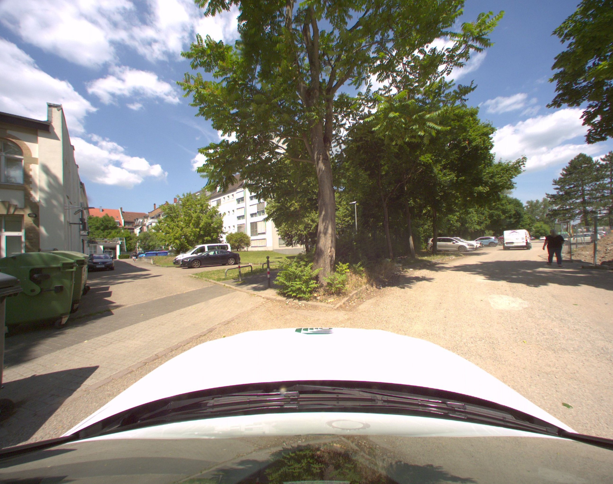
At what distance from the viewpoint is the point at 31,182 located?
1098cm

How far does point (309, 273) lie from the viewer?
5770 millimetres

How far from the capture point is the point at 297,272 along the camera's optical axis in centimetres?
585

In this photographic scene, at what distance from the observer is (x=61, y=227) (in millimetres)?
11513

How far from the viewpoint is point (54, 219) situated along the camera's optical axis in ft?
37.3

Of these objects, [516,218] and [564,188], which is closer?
[564,188]

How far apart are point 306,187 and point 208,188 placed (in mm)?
3243

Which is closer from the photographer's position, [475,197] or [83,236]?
[475,197]

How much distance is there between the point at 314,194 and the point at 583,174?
6616 centimetres

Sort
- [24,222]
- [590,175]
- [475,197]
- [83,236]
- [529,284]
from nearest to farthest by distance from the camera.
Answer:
[529,284], [24,222], [475,197], [83,236], [590,175]

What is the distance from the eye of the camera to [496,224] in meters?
45.6

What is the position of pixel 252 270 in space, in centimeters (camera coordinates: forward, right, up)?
(1227, -309, -158)

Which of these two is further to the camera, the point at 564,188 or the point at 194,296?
the point at 564,188

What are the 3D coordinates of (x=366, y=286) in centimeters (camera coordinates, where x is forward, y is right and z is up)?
(671, 163, -131)

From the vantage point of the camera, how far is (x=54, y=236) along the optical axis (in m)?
11.4

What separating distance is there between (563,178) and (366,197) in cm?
6668

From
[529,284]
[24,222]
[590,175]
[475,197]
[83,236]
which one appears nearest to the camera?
[529,284]

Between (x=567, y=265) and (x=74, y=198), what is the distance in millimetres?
27828

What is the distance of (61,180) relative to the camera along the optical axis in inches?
457

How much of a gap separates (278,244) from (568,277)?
111 ft

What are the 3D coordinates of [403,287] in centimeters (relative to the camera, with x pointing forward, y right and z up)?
(688, 279, -140)

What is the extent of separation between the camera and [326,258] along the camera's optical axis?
20.0ft

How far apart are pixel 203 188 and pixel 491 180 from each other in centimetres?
1751
